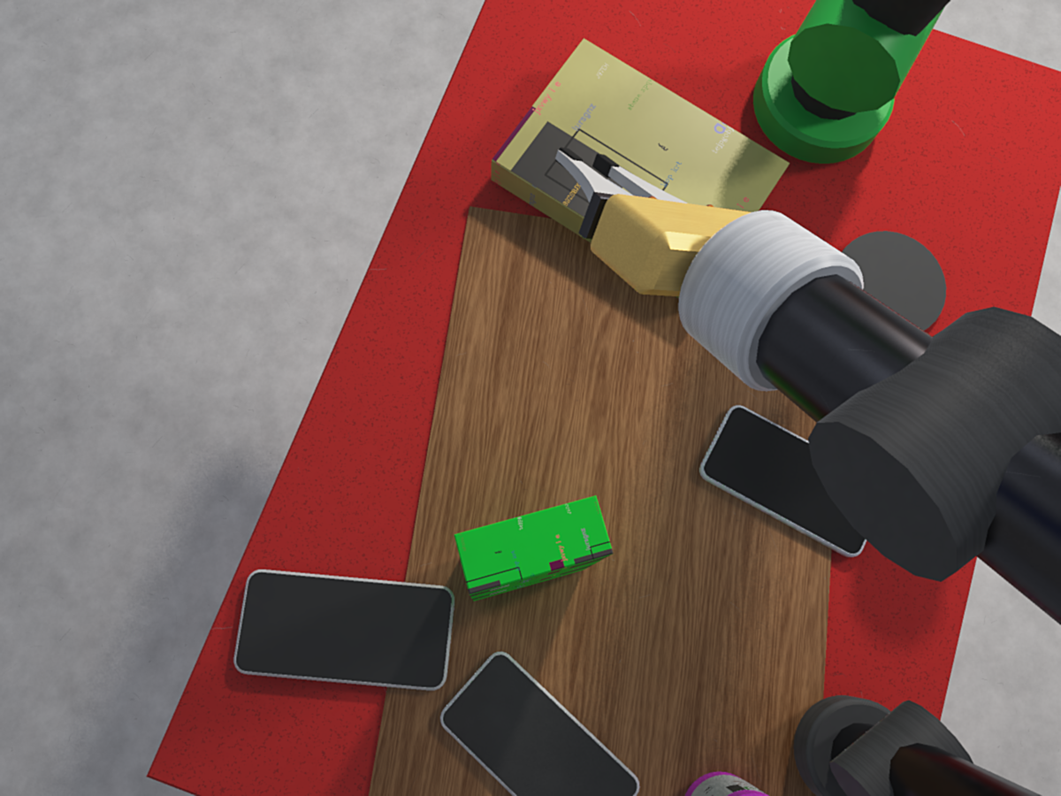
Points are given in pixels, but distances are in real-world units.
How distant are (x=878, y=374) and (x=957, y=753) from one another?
0.388 m

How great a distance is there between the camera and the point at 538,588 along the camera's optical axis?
697 mm

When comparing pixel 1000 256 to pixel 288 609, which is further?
pixel 1000 256

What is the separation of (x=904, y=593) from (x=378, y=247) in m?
0.515

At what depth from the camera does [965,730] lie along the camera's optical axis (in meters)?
1.498

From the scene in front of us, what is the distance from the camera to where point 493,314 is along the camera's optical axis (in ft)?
2.461

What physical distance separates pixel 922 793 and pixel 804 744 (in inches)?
5.40

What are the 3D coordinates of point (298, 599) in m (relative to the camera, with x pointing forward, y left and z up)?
(0.679, 0.176, -0.153)

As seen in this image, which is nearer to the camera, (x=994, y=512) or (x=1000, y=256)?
(x=994, y=512)

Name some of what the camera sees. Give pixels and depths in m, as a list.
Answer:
- box [533,547]: 0.534 m

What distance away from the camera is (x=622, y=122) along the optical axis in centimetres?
76.0

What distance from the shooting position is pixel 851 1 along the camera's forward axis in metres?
0.661

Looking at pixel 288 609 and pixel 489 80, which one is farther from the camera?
pixel 489 80

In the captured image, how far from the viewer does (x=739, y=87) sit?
2.680 ft

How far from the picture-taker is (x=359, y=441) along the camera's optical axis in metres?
0.721

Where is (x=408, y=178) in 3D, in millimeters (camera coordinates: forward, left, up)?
(780, 106, 192)

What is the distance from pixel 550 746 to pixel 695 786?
4.34 inches

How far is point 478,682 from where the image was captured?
0.670 meters
